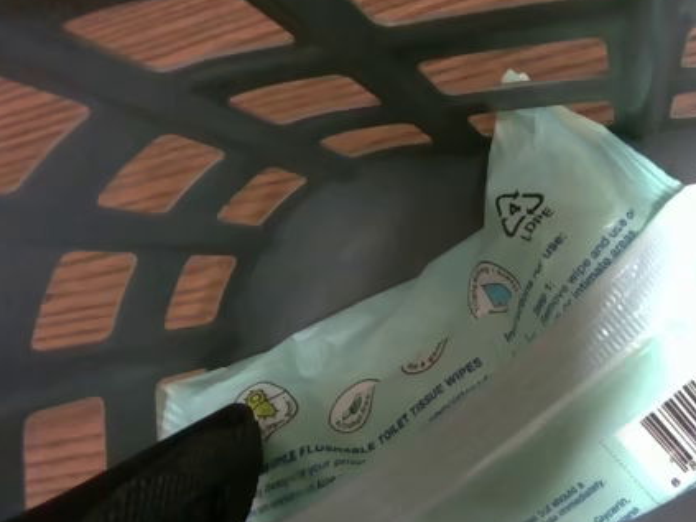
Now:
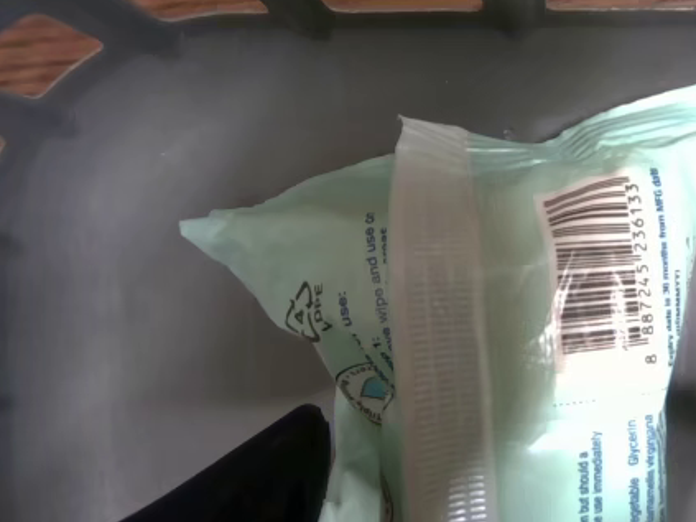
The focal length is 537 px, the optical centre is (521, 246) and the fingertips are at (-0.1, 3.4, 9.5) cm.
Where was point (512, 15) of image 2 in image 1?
[639, 127]
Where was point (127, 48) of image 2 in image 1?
[321, 179]
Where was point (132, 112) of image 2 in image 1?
[320, 225]
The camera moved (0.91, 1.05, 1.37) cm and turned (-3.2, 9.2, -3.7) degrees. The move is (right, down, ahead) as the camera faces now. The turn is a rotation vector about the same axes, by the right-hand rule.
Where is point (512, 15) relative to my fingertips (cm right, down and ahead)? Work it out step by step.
Match in image 1: (639, 127)
Lens distortion: small
Corrected for the turn = (639, 127) rotated by (3.2, -9.2, 3.7) degrees = (560, 103)
Disparity in y = 103 - 15 = 88 px
Pixels from centre = 103 - 246 = -143 px
Depth = (focal length × move down - pixels from centre × move ahead) / disparity = (537 × 1.05 - (-143) × 1.37) / 88 = (563.85 - (-195.91)) / 88 = 759.76 / 88 = 8.6 cm
Right of the camera = (x - centre x) × depth / focal length = (512 - 521) × 8.6 / 537 = -0.1 cm
Down from the camera = (y - centre y) × depth / focal length = (15 - 246) × 8.6 / 537 = -3.7 cm
Offset = (right, down, depth) - fingertips = (-0.1, -3.7, 8.6) - (-0.1, 3.4, 9.5) = (0.0, -7.1, -0.9) cm
Between the fingers? no
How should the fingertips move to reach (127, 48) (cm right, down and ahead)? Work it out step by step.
Match in image 1: (321, 179)
Lens distortion: small
Corrected for the turn = (321, 179) rotated by (3.2, -9.2, 3.7) degrees = (219, 125)
Disparity in x = 219 - 127 = 92 px
Pixels from centre = 219 - 521 = -302 px
Depth = (focal length × move right - pixels from centre × move ahead) / disparity = (537 × 0.91 - (-302) × 1.37) / 92 = (488.67 - (-413.74)) / 92 = 902.41 / 92 = 9.8 cm
Right of the camera = (x - centre x) × depth / focal length = (127 - 521) × 9.8 / 537 = -7.2 cm
Down from the camera = (y - centre y) × depth / focal length = (48 - 246) × 9.8 / 537 = -3.6 cm
Offset = (right, down, depth) - fingertips = (-7.2, -3.6, 9.8) - (-0.1, 3.4, 9.5) = (-7.1, -7.0, 0.3) cm
Between the fingers? no
